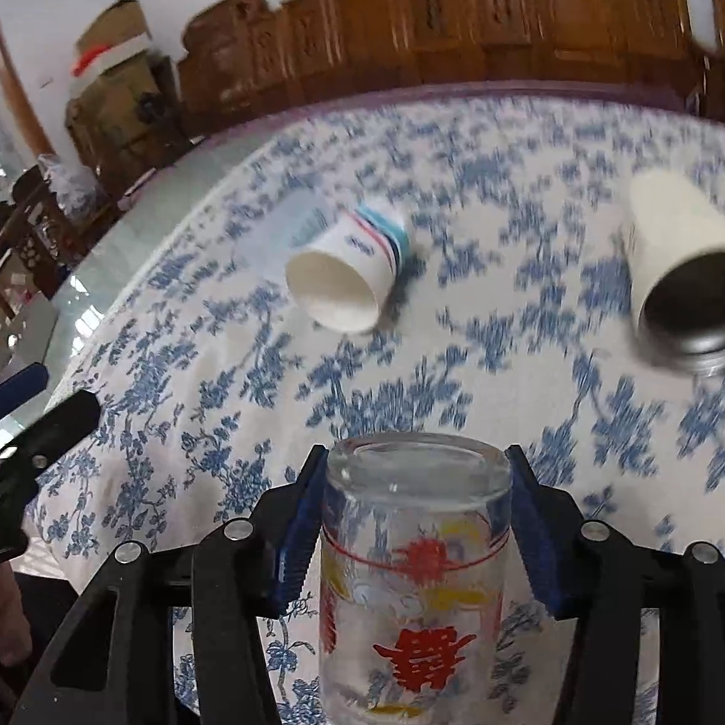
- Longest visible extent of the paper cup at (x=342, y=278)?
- 0.09 m.
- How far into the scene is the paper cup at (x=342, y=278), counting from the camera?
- 0.24 m.
